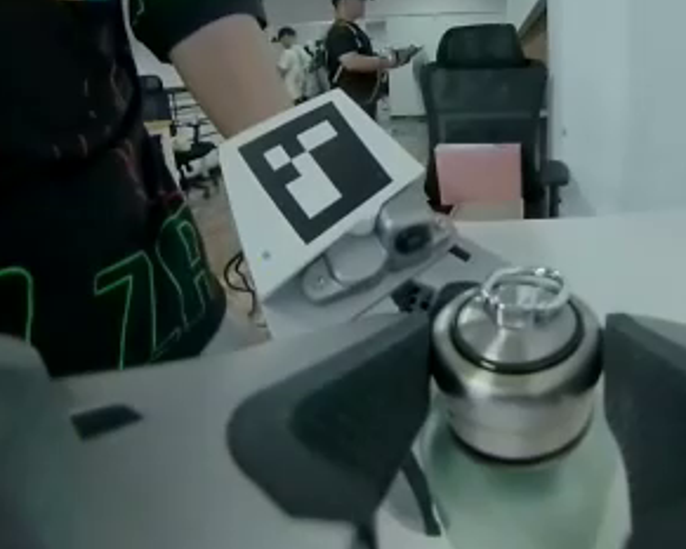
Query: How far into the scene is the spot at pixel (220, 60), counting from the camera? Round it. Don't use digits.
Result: Twenty-eight centimetres.
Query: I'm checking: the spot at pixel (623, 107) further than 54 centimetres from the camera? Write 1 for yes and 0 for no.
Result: 1
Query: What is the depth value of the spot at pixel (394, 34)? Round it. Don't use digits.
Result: Three hundred seventy centimetres.
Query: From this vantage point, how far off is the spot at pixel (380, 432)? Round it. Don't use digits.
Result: Nine centimetres.
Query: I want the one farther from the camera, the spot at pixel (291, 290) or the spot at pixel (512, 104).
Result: The spot at pixel (512, 104).
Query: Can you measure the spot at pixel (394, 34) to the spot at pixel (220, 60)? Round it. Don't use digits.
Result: Four hundred thirty-seven centimetres.
